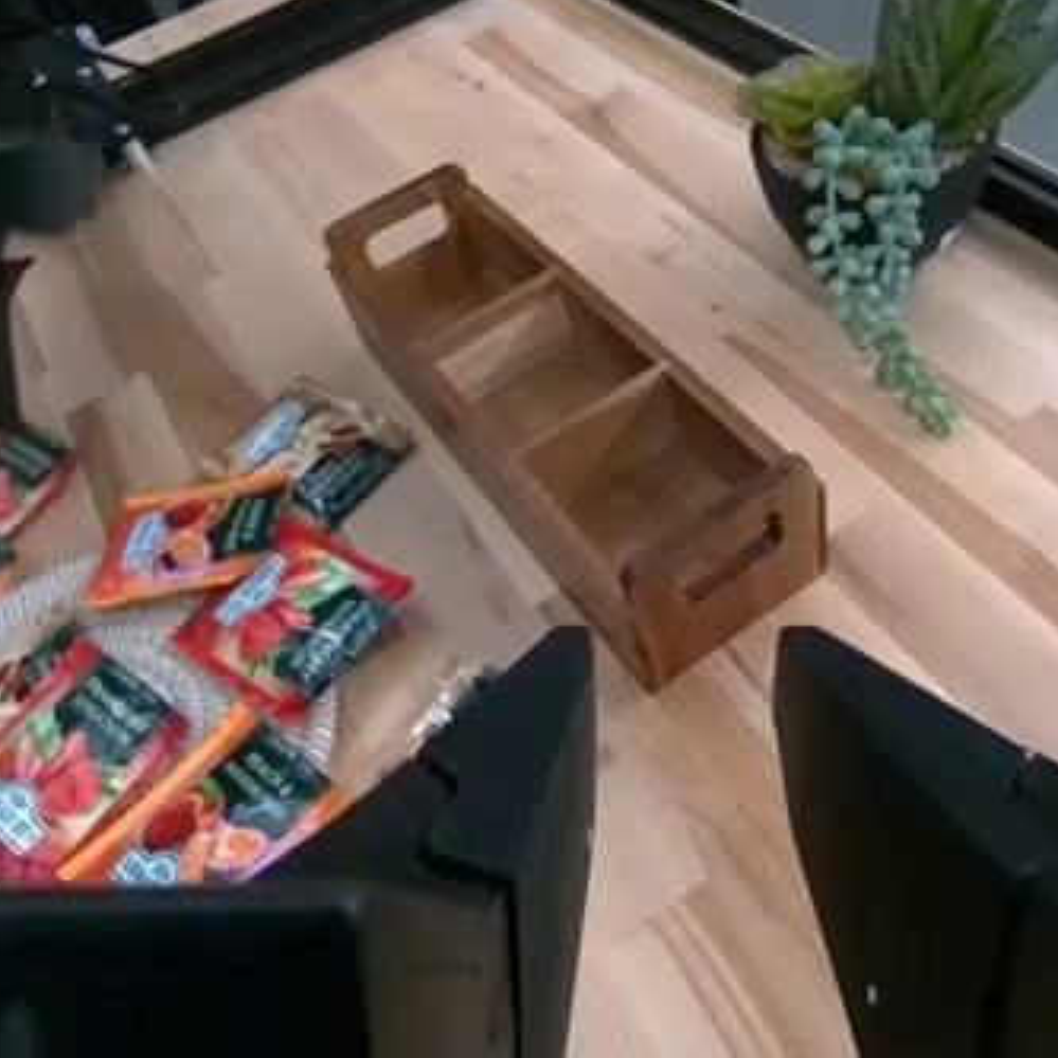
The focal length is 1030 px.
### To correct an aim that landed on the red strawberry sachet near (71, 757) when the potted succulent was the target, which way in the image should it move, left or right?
right

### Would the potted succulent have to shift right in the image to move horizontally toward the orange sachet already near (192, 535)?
no

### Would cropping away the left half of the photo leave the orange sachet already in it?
no

